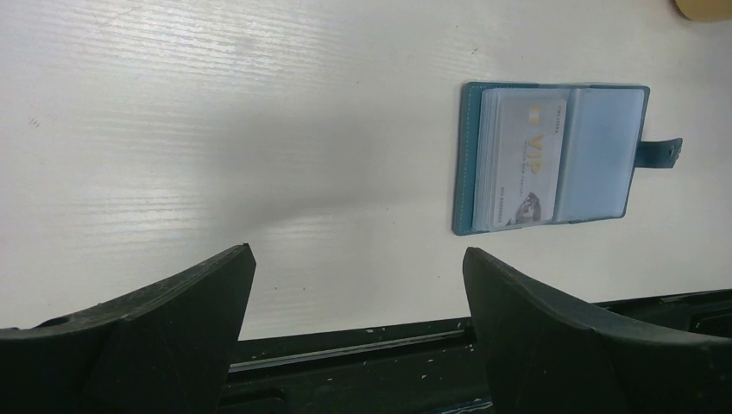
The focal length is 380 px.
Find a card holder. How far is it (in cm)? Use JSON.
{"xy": [552, 155], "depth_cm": 26.1}
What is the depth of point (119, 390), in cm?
7.1
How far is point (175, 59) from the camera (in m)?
0.190
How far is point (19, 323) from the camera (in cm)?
20.3
